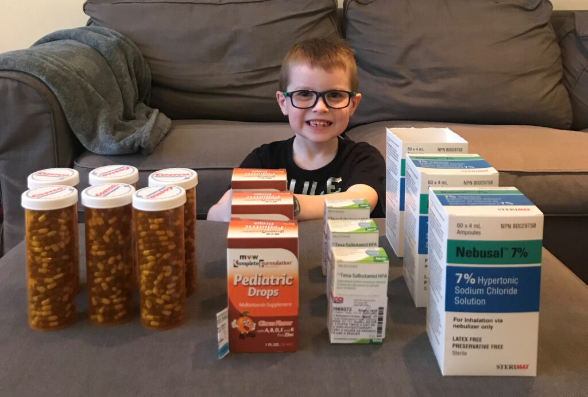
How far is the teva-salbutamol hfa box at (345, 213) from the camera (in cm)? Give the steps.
Edges: (327, 199), (325, 275)
Physical size ≈ 12.4 cm
Size in the image = √((327 − 325)² + (275 − 199)²) = 76 px
Focal length ≈ 560 px
Distance from the camera = focal length × physical size / size in the image = 560 × 12.4 / 76 = 91.4 cm
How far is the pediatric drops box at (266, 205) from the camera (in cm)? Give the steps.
Edges: (231, 204), (293, 206)
Physical size ≈ 9.2 cm
Size in the image = √((293 − 231)² + (206 − 204)²) = 62 px
Distance from the camera = focal length × physical size / size in the image = 560 × 9.2 / 62 = 83.1 cm
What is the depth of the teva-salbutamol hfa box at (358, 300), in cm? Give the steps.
Edges: (358, 247), (357, 343)
Physical size ≈ 12.5 cm
Size in the image = √((358 − 357)² + (343 − 247)²) = 96 px
Distance from the camera = focal length × physical size / size in the image = 560 × 12.5 / 96 = 72.9 cm
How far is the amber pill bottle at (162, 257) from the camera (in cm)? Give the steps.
Edges: (159, 186), (159, 329)
Physical size ≈ 19.1 cm
Size in the image = 329 − 186 = 143 px
Distance from the camera = focal length × physical size / size in the image = 560 × 19.1 / 143 = 74.8 cm
